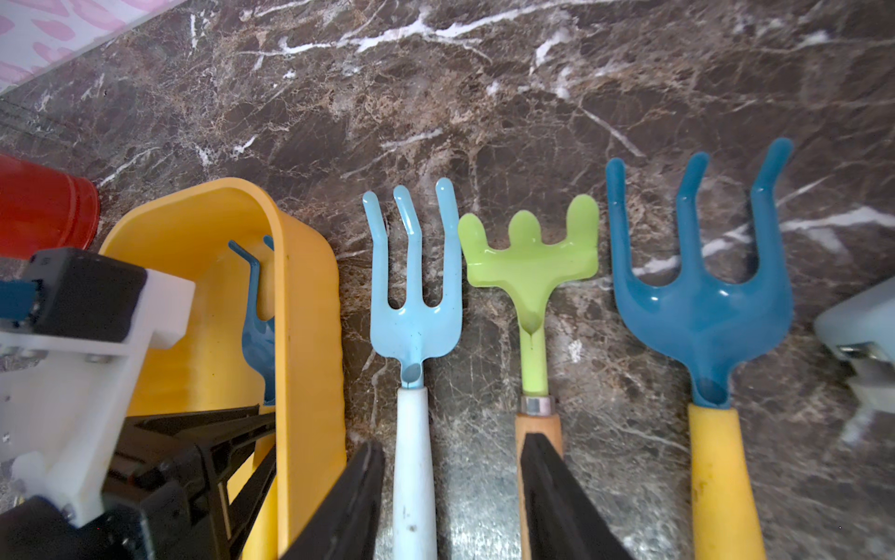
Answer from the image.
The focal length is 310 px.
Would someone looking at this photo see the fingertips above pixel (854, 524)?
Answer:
Yes.
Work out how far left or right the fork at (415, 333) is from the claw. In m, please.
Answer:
Approximately 0.019 metres to the left.
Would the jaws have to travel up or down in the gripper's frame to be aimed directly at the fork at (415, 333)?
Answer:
Move the gripper down.
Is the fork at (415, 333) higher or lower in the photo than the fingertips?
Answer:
The fork at (415, 333) is higher in the photo.
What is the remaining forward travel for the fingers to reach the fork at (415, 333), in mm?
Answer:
The fork at (415, 333): 97 millimetres.
